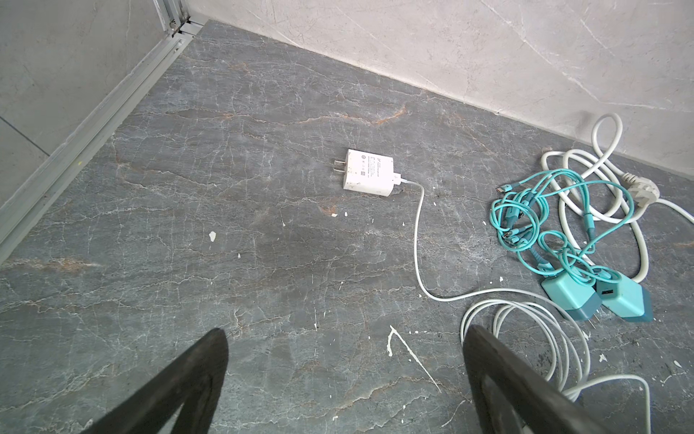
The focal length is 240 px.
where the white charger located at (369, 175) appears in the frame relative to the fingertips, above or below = above
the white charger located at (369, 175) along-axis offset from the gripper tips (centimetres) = 21.3
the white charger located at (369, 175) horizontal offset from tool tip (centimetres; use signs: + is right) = +3.0
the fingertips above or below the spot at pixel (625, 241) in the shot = below
